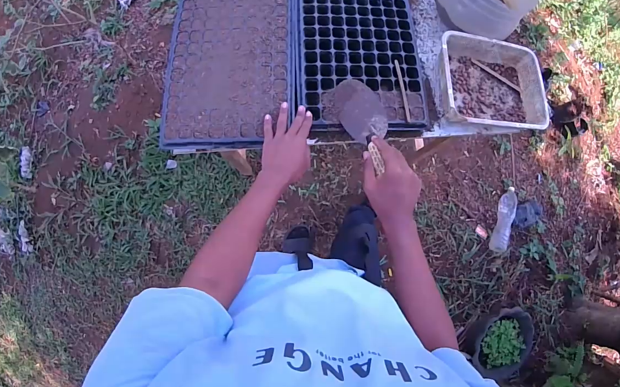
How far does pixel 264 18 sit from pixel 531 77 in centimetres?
68.5

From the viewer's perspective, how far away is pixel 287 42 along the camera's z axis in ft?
2.17

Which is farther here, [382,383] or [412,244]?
[412,244]

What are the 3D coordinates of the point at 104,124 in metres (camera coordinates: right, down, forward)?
(-0.947, -0.288, 1.319)

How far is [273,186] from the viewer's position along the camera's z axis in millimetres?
524

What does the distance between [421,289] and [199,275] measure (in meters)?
0.29

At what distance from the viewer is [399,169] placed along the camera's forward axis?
48.4 centimetres

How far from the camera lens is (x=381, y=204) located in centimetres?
50.1

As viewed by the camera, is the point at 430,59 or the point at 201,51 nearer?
the point at 201,51

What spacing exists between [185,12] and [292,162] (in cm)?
44.6

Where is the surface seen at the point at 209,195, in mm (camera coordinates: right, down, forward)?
(-429, 15, 1395)

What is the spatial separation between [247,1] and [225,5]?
0.171 ft

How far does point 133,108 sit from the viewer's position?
52.29 inches

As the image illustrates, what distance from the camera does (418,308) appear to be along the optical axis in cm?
42.9

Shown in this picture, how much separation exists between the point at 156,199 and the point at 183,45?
0.90 m

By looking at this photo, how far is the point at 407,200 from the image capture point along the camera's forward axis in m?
0.48

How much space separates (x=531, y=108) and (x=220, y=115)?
0.75 m

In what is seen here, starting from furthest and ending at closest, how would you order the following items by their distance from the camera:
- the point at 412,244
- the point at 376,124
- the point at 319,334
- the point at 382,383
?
the point at 376,124, the point at 412,244, the point at 319,334, the point at 382,383

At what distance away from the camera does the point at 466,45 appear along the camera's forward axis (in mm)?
685

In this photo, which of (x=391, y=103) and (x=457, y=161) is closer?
(x=391, y=103)

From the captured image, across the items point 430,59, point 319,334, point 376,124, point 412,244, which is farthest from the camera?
point 430,59

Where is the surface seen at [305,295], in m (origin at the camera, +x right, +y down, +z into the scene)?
(-0.005, 0.118, 0.376)

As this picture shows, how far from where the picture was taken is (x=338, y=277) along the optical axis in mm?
445
